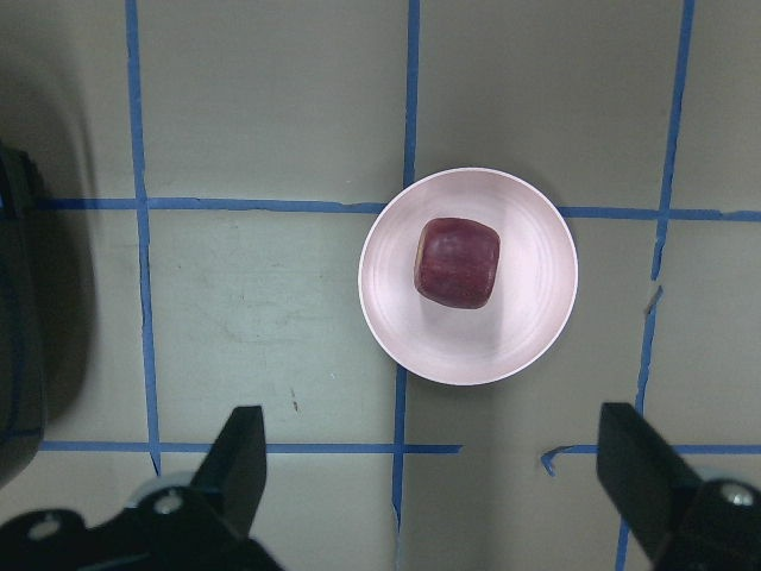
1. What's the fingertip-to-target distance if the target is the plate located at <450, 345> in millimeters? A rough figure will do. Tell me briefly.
363 mm away.
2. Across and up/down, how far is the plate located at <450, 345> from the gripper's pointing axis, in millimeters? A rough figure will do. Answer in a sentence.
Shift 36 mm to the right and 92 mm down.
